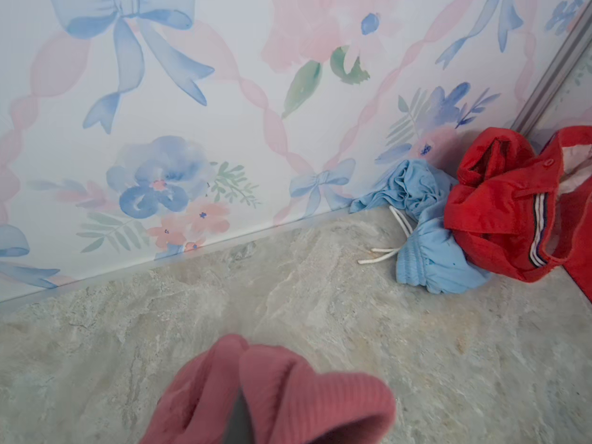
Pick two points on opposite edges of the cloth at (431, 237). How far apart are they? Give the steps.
True size ≈ 26.0 cm
Endpoints: (389, 176), (467, 289)
Apparent size = sqrt((467 - 389)^2 + (289 - 176)^2) = 137 px
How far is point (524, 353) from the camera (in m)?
0.479
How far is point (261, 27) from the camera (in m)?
0.404
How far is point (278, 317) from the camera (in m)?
0.499
